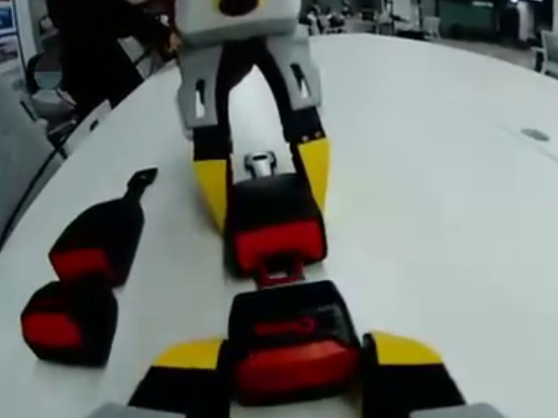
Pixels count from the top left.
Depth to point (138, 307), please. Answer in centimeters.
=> About 15.6 cm.
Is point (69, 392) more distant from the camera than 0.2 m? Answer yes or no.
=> No.
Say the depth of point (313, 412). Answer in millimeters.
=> It's roughly 102 mm from the lens.
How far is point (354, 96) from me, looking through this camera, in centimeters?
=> The camera is 43.3 cm from point (354, 96).
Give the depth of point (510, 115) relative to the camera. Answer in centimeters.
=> Close to 34.1 cm.
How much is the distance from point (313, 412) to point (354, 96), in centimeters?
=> I'd say 42.6 cm.
